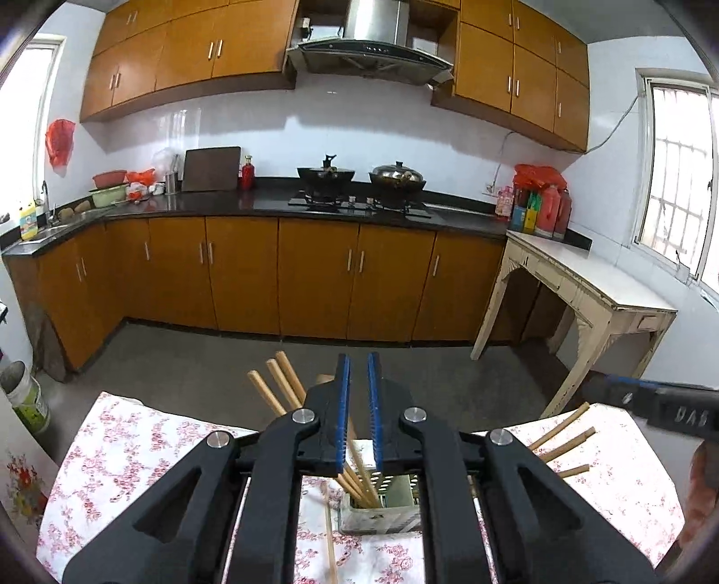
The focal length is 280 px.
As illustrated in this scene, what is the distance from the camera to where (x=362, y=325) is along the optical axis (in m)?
1.550

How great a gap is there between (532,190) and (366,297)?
1.444 meters

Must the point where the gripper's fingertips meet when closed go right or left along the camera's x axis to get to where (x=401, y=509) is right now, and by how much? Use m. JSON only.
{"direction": "right", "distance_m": 0.038}

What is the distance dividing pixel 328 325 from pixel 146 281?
3.780ft

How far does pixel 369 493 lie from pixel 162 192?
2.107m

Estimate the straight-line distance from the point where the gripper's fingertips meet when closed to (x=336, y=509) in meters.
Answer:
0.302

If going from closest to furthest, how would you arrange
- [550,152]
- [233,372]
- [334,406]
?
[334,406], [233,372], [550,152]

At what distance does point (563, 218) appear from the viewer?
5.043 feet

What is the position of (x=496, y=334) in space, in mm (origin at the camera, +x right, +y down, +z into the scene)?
(924, 287, 1684)

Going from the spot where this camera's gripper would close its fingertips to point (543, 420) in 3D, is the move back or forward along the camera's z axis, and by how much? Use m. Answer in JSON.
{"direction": "forward", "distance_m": 0.312}

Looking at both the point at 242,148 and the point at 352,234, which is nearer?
the point at 352,234

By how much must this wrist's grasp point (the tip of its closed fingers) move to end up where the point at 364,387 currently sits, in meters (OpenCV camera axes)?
(0.030, 0.446, 1.205)

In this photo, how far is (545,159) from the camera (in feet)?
5.488

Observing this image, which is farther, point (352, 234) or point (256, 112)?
point (256, 112)

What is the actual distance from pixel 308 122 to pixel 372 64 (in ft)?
1.839

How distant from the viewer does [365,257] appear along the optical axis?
1.356m

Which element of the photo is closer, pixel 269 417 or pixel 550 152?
pixel 269 417

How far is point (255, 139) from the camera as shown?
1.522 meters

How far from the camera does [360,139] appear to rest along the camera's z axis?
159.0 cm

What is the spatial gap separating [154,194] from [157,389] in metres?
1.341

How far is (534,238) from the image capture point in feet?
4.102

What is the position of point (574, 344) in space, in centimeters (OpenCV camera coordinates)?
(155.2, 37.7, 153.2)

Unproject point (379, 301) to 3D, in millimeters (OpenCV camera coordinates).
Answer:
(110, 49, 1482)

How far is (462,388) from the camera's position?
1.374 metres

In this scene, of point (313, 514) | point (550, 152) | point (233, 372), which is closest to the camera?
point (313, 514)

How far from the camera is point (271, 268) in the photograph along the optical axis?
1.343 m

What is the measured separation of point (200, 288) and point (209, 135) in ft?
3.475
